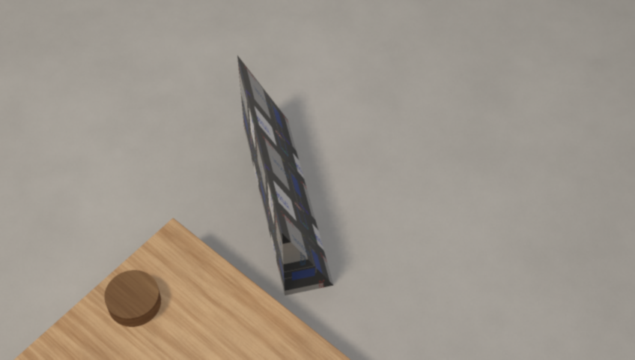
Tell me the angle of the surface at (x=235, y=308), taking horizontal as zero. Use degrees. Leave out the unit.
0
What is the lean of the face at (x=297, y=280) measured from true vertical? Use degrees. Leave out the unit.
0
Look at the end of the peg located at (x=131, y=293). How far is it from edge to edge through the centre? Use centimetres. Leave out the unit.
3.4
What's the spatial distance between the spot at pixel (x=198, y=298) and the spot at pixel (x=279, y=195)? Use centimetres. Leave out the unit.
8.5
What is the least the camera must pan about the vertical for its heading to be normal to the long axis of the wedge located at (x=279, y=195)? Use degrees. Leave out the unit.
77
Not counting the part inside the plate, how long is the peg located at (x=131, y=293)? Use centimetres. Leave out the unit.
1.2
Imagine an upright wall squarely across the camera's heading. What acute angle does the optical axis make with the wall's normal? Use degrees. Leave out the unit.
56
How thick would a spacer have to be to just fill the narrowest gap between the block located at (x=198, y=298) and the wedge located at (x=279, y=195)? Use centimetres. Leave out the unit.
2.2
